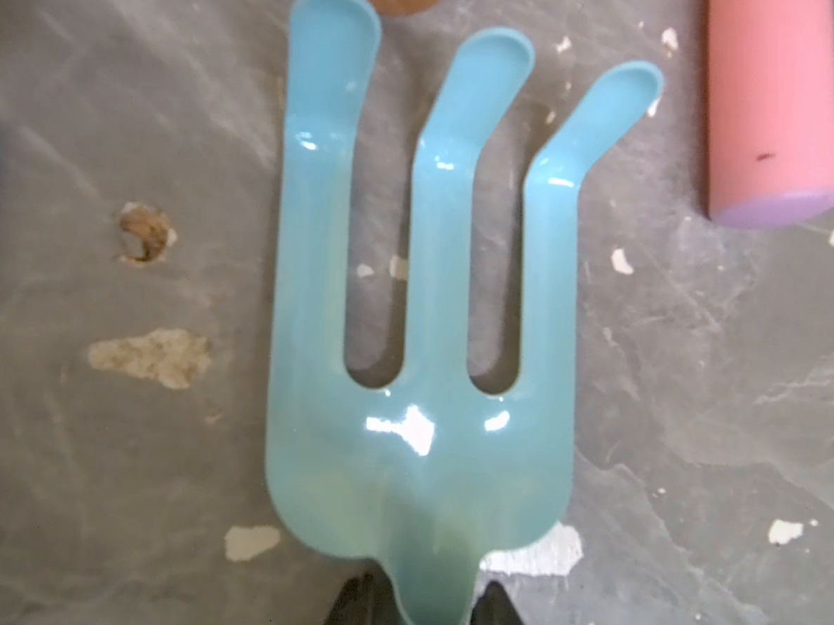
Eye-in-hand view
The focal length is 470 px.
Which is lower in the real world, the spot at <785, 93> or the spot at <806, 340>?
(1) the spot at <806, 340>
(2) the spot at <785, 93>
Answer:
1
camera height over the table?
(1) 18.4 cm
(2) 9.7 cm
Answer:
2
